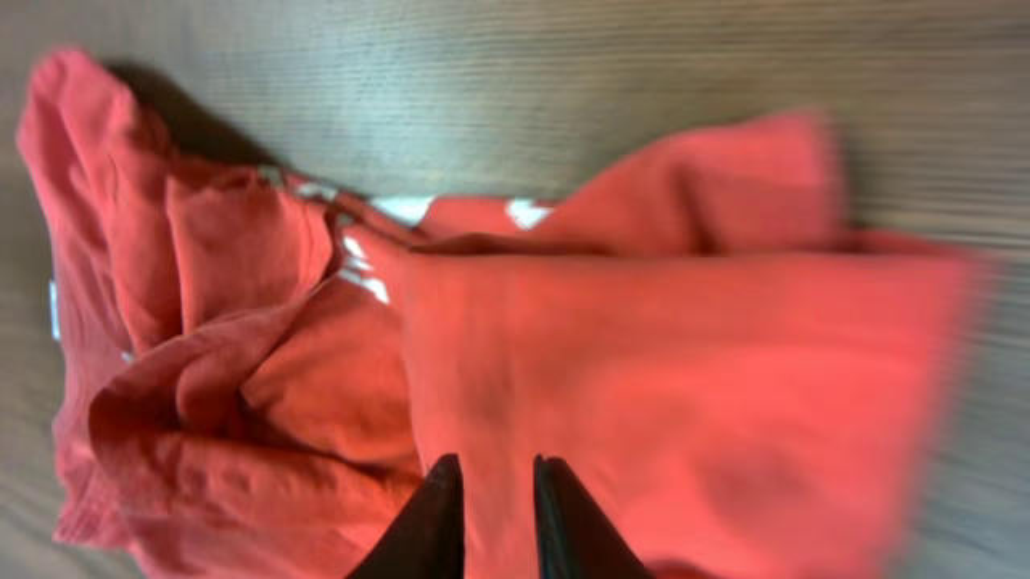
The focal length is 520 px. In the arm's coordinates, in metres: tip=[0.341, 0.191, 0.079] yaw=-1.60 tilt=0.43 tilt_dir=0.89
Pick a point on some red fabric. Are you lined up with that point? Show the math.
Red fabric: at (688, 338)
Spot straight below the gripper: (589, 365)
Error right in the image ≈ 0.029 m
Error up in the image ≈ 0.012 m
Image right, in the arm's axes = (cos(yaw), sin(yaw)) = (cos(-1.60), sin(-1.60)) = (-0.029, -1.000)
Image up, in the arm's axes = (-sin(yaw), cos(yaw)) = (1.000, -0.029)
Move = error right × image right + error up × image up = 0.029 × (-0.029, -1.000) + 0.012 × (1.000, -0.029) = (0.011, -0.029) m
Target = tip + move = (0.341, 0.191) + (0.011, -0.029) = (0.352, 0.162) m
Distance to move = √(0.011² + (-0.029)²) = 0.031 m
Lined up (within 0.02 m)? 0.031 ≥ 0.02, so no
